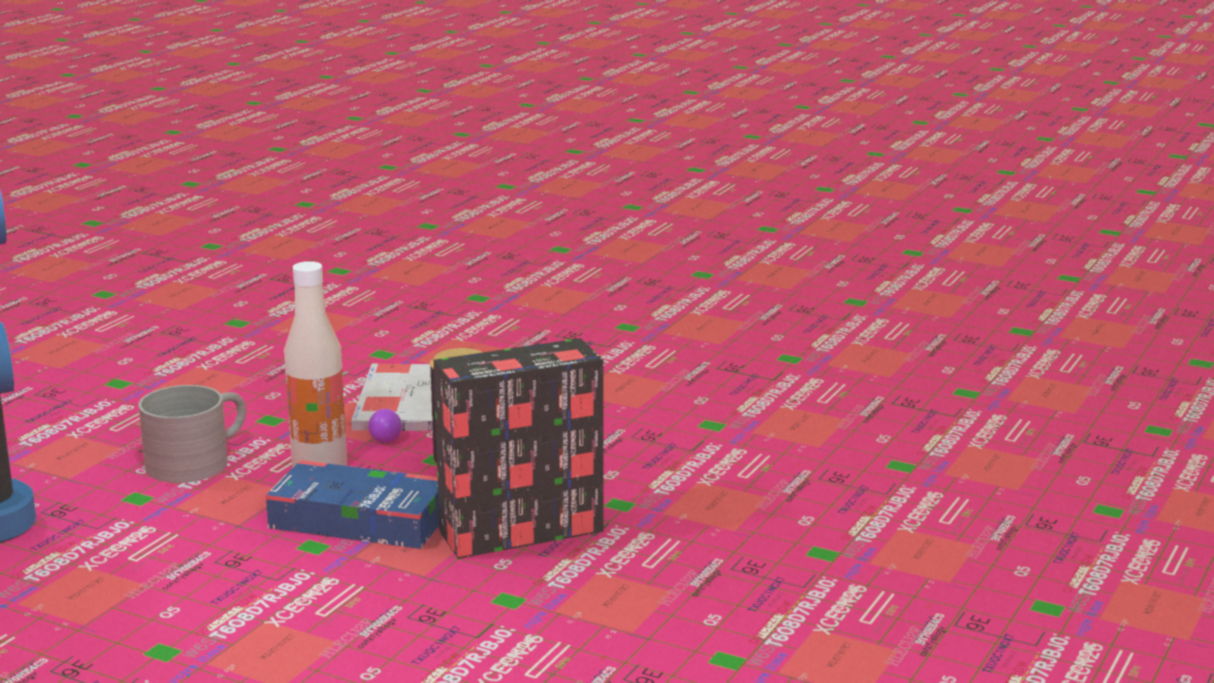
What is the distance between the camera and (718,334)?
95.53 inches

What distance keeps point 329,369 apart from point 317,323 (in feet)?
0.167

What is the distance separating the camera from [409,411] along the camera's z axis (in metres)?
2.170

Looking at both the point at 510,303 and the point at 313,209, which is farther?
the point at 313,209

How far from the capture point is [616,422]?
2171mm

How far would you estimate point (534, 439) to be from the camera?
1.851 m

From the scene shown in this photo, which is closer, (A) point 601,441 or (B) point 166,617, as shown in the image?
(B) point 166,617

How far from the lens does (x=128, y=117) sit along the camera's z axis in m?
3.412

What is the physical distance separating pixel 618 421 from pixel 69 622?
68.5cm

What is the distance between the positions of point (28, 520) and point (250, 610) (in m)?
0.299

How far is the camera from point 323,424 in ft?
6.615

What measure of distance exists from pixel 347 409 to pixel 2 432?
43.8cm

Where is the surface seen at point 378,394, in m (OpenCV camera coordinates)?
(-0.268, 0.062, 2.216)

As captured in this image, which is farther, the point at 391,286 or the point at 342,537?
the point at 391,286

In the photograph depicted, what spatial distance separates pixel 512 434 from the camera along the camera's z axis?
6.037 feet

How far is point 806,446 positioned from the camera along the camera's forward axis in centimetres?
211.2

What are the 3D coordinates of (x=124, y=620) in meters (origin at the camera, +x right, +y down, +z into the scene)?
(-0.449, 0.260, 1.755)

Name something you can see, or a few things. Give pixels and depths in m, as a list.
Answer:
- box (519, 446): 1.847 m
- mug (186, 432): 2.004 m
